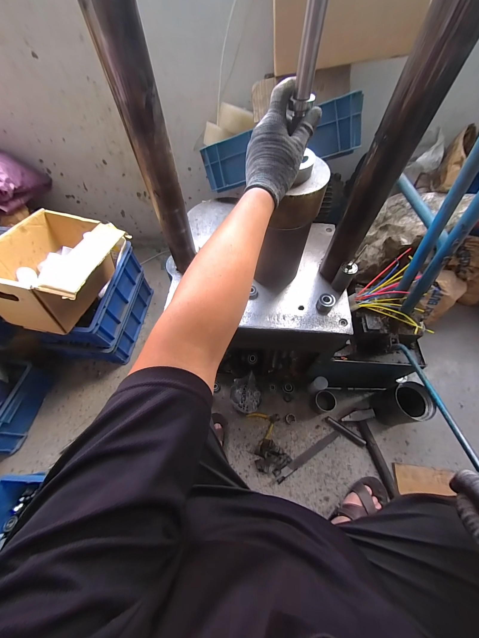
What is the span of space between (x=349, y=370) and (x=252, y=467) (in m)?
0.494

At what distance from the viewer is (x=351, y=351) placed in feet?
2.280

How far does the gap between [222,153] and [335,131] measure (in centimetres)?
30.6

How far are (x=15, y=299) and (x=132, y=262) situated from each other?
40.8 cm

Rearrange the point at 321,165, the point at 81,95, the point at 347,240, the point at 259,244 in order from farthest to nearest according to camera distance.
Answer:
the point at 81,95 → the point at 347,240 → the point at 321,165 → the point at 259,244

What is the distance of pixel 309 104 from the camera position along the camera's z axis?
1.102ft

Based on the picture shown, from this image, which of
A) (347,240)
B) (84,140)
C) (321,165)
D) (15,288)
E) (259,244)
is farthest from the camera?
(84,140)

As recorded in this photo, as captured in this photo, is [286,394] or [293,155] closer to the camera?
[293,155]

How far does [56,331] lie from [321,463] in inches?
37.01

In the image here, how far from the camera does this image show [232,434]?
2.757 feet

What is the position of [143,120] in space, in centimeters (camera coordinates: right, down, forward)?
(-14.4, -29.9, 35.0)

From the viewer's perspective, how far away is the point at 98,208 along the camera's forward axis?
116.8 cm

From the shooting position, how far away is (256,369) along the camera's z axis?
2.878ft

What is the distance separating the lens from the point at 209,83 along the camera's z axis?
2.505 feet

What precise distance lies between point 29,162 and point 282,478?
5.119 feet

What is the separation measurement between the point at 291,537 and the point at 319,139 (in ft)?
2.709

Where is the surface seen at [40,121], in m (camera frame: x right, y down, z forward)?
(-0.743, -0.739, 0.869)

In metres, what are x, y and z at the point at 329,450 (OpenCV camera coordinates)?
(0.313, 0.458, 0.809)

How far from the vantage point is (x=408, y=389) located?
28.88 inches

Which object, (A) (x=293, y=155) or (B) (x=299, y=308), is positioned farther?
(B) (x=299, y=308)

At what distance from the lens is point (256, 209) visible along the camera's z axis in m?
0.323

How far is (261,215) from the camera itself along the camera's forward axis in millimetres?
329

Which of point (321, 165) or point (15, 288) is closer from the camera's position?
point (321, 165)
